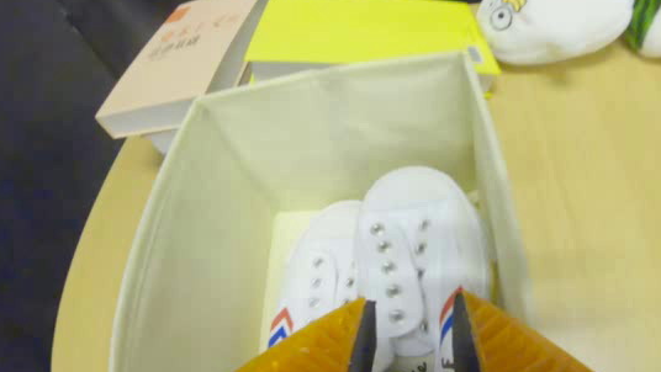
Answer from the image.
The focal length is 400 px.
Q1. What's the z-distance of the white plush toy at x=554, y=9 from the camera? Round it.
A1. 9 inches

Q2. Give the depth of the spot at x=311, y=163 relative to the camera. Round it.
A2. 9 inches

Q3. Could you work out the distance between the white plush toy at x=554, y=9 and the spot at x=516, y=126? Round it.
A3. 4 inches

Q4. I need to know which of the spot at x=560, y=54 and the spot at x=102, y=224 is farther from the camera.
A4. The spot at x=102, y=224

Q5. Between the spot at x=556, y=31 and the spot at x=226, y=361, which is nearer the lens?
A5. The spot at x=226, y=361

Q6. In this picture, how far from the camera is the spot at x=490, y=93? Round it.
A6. 11 inches

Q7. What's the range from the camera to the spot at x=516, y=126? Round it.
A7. 10 inches

